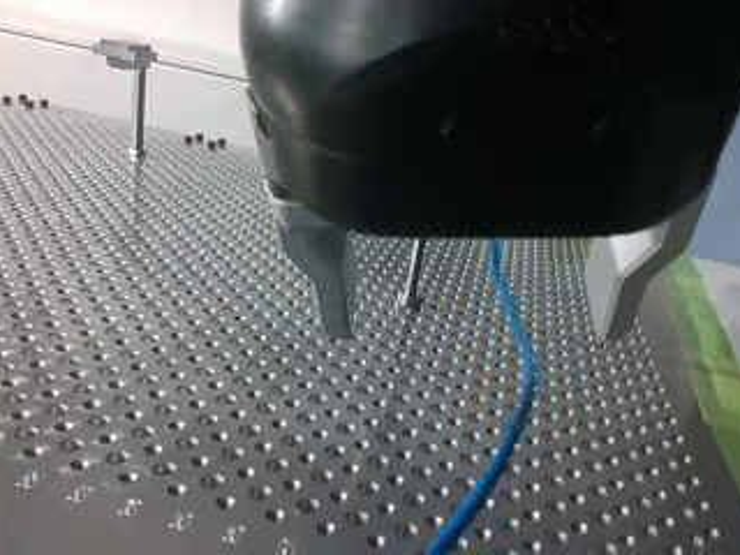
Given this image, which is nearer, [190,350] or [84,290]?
[190,350]

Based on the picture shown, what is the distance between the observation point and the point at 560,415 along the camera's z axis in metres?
0.38

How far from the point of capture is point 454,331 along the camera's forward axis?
0.46m

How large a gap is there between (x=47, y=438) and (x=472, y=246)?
444 mm

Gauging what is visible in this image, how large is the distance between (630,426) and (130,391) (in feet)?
0.85

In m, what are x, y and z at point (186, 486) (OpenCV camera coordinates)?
(-0.072, 0.082, 0.279)

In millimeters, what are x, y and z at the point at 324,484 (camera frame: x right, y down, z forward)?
(-19, 86, 292)

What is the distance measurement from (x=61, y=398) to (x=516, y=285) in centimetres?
36.3

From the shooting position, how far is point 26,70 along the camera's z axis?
143.0cm

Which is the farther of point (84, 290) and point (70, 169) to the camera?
point (70, 169)

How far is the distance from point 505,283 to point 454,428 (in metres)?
0.25

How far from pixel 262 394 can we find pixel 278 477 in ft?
0.22

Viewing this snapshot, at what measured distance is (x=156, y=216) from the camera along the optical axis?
1.925 feet

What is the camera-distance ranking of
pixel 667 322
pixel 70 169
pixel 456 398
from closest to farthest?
pixel 456 398, pixel 667 322, pixel 70 169

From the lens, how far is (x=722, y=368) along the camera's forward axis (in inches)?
18.68

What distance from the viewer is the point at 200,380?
1.168 ft

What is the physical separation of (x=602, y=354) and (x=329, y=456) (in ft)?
0.77

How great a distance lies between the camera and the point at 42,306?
1.336 ft

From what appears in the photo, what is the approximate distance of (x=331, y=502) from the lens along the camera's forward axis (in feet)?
0.92

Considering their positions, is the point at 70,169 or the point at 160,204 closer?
the point at 160,204

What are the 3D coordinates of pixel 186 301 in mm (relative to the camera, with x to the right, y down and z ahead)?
(-112, 15, 441)

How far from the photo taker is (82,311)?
0.41 meters

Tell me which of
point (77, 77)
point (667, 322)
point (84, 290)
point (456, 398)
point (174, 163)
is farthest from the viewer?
point (77, 77)
